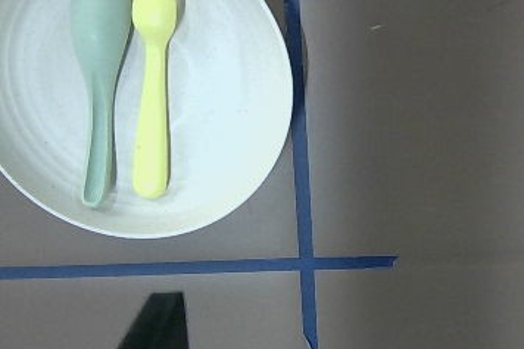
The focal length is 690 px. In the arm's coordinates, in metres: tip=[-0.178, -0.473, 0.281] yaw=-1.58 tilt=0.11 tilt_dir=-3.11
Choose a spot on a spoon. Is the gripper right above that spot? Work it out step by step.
Spoon: pixel (97, 69)
Where the gripper would land: (367, 57)
Error right in the picture ≈ -0.164 m
Error up in the picture ≈ -0.003 m
Picture right, in the arm's axes = (cos(yaw), sin(yaw)) = (cos(-1.58), sin(-1.58)) = (-0.009, -1.000)
Picture up, in the arm's axes = (-sin(yaw), cos(yaw)) = (1.000, -0.009)
Move = error right × picture right + error up × picture up = -0.164 × (-0.009, -1.000) + (-0.003) × (1.000, -0.009) = (-0.002, 0.164) m
New position = tip + move = (-0.178, -0.473) + (-0.002, 0.164) = (-0.180, -0.309) m
Length of the move = √((-0.002)² + 0.164²) = 0.164 m
Lined up (within 0.02 m)? 0.164 ≥ 0.02, so no
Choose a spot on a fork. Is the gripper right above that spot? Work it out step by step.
Fork: pixel (155, 83)
Where the gripper would land: (367, 57)
Error right in the picture ≈ -0.131 m
Error up in the picture ≈ -0.012 m
Picture right, in the arm's axes = (cos(yaw), sin(yaw)) = (cos(-1.58), sin(-1.58)) = (-0.009, -1.000)
Picture up, in the arm's axes = (-sin(yaw), cos(yaw)) = (1.000, -0.009)
Move = error right × picture right + error up × picture up = -0.131 × (-0.009, -1.000) + (-0.012) × (1.000, -0.009) = (-0.011, 0.131) m
New position = tip + move = (-0.178, -0.473) + (-0.011, 0.131) = (-0.189, -0.342) m
Length of the move = √((-0.011)² + 0.131²) = 0.131 m
Lined up (within 0.02 m)? 0.131 ≥ 0.02, so no
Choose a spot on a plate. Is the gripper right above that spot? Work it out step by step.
Plate: pixel (228, 90)
Where the gripper would land: (367, 57)
Error right in the picture ≈ -0.088 m
Error up in the picture ≈ -0.020 m
Picture right, in the arm's axes = (cos(yaw), sin(yaw)) = (cos(-1.58), sin(-1.58)) = (-0.009, -1.000)
Picture up, in the arm's axes = (-sin(yaw), cos(yaw)) = (1.000, -0.009)
Move = error right × picture right + error up × picture up = -0.088 × (-0.009, -1.000) + (-0.020) × (1.000, -0.009) = (-0.019, 0.088) m
New position = tip + move = (-0.178, -0.473) + (-0.019, 0.088) = (-0.197, -0.385) m
Length of the move = √((-0.019)² + 0.088²) = 0.090 m
Lined up (within 0.02 m)? 0.090 ≥ 0.02, so no
